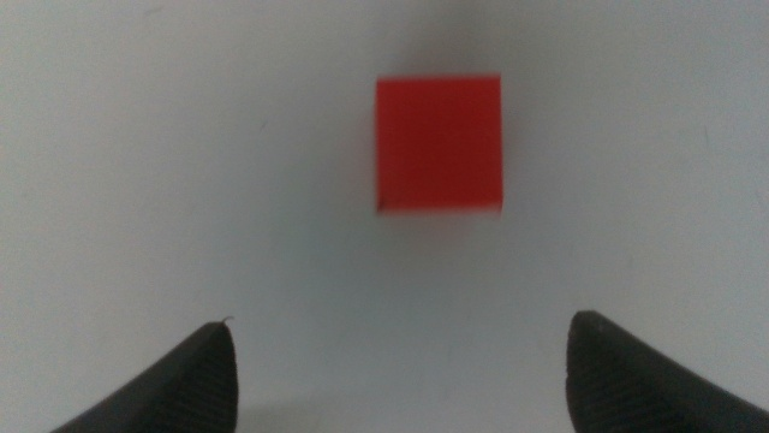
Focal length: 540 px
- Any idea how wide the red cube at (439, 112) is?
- Around 4.8 cm
